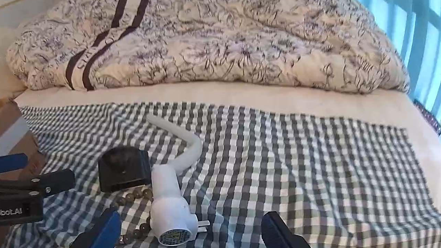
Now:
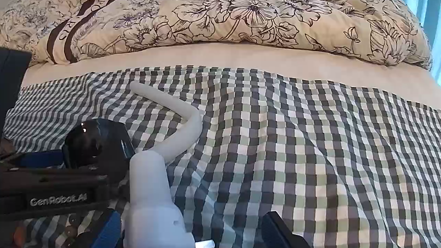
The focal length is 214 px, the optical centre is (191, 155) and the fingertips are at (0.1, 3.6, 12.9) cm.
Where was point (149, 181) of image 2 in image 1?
[166, 182]
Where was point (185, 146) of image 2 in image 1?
[189, 163]
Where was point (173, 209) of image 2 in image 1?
[182, 199]
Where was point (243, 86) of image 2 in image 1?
[233, 120]
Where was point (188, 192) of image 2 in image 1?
[192, 192]
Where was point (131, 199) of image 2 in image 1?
[153, 196]
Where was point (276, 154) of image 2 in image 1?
[253, 168]
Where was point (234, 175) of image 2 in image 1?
[223, 183]
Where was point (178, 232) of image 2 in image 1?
[186, 212]
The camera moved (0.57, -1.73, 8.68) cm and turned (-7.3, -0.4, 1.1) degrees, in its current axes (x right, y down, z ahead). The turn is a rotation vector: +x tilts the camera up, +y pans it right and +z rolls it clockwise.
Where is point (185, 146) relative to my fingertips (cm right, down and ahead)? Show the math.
Match in image 1: (189, 163)
Lens distortion: small
Without the rotation = (189, 163) rotated by (7.3, 0.4, -1.1) degrees = (190, 136)
Disparity in y = 136 - 146 = -10 px
Pixels from centre = 136 - 155 = -19 px
Depth = (focal length * move down - pixels from centre * move ahead) / disparity = (214 * (-1.73) - (-19) * 8.68) / (-10) = (-370.22 - (-164.92)) / (-10) = -205.3 / (-10) = 20.5 cm
Right of the camera = (x - centre x) * depth / focal length = (185 - 191) * 20.5 / 214 = -0.6 cm
Down from the camera = (y - centre y) * depth / focal length = (146 - 155) * 20.5 / 214 = -0.9 cm
Offset = (right, down, depth) - fingertips = (-0.6, -0.9, 20.5) - (0.1, 3.6, 12.9) = (-0.7, -4.5, 7.6) cm
Between the fingers? no
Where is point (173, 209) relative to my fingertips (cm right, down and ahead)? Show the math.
Match in image 1: (182, 199)
Lens distortion: small
Without the rotation = (182, 199) rotated by (7.3, 0.4, -1.1) degrees = (184, 171)
Disparity in y = 171 - 209 = -38 px
Pixels from centre = 171 - 155 = 16 px
Depth = (focal length * move down - pixels from centre * move ahead) / disparity = (214 * (-1.73) - 16 * 8.68) / (-38) = (-370.22 - 138.88) / (-38) = -509.1 / (-38) = 13.4 cm
Right of the camera = (x - centre x) * depth / focal length = (173 - 191) * 13.4 / 214 = -1.1 cm
Down from the camera = (y - centre y) * depth / focal length = (209 - 155) * 13.4 / 214 = 3.4 cm
Offset = (right, down, depth) - fingertips = (-1.1, 3.4, 13.4) - (0.1, 3.6, 12.9) = (-1.2, -0.2, 0.5) cm
Between the fingers? maybe
